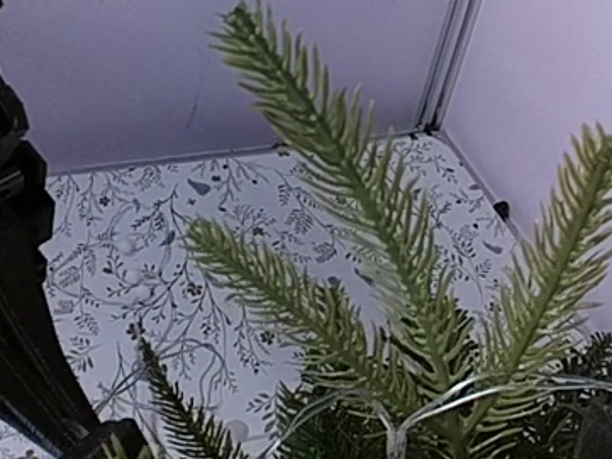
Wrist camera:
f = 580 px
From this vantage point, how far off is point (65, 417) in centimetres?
Approx. 17.2 cm.
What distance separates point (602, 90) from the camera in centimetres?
Approx. 53.9 cm.
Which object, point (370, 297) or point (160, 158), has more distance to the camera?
Point (160, 158).
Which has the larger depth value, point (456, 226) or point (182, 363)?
Point (456, 226).
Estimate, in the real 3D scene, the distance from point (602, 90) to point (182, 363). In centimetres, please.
Approx. 50.3 cm.
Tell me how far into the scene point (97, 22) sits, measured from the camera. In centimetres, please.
Approx. 60.3 cm.
